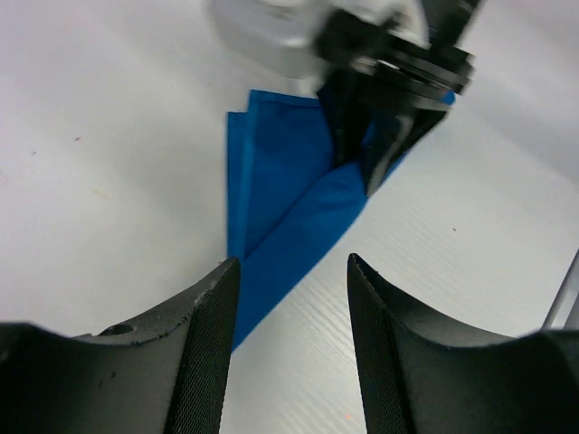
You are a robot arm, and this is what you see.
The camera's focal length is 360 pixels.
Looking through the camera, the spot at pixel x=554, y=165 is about 0.323m away.
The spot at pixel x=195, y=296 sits 0.103m from the camera.
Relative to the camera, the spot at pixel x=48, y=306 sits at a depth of 0.211m.
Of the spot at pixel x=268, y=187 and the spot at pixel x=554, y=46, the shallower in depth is the spot at pixel x=268, y=187.
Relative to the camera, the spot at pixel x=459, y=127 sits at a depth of 0.319m.
